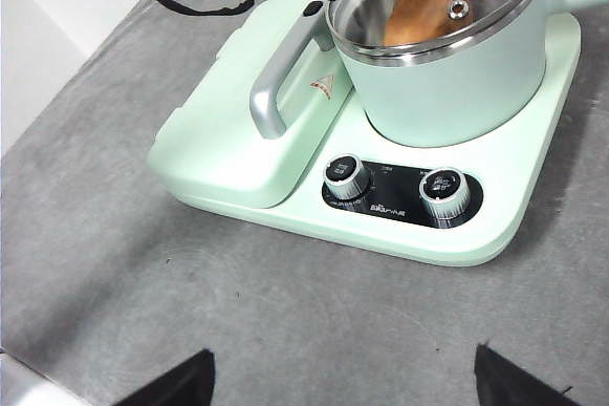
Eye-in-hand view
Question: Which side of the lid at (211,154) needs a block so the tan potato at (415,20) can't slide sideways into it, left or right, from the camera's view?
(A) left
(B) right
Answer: B

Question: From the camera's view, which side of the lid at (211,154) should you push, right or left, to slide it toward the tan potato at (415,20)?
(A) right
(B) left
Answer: B

